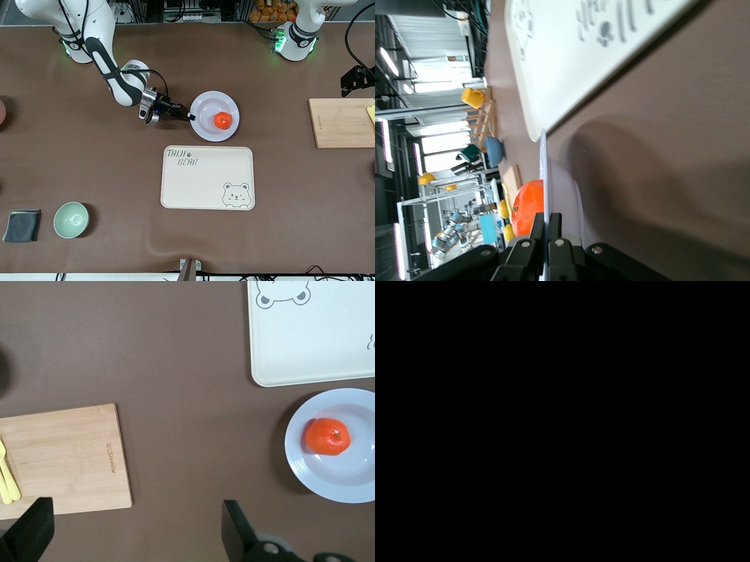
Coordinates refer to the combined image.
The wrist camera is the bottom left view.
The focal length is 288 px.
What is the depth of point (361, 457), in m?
0.61
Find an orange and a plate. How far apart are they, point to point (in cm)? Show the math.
Orange: at (327, 436), depth ≈ 55.4 cm
Plate: at (361, 482), depth ≈ 60.6 cm
Offset in the image plane ≈ 14.6 cm
Depth offset = 60.6 - 55.4 = 5.2 cm
Straight-line distance = √(offset in the image plane² + depth offset²) = √(14.6² + 5.2²) = 15.5 cm
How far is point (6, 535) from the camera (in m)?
0.12
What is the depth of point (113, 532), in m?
0.67
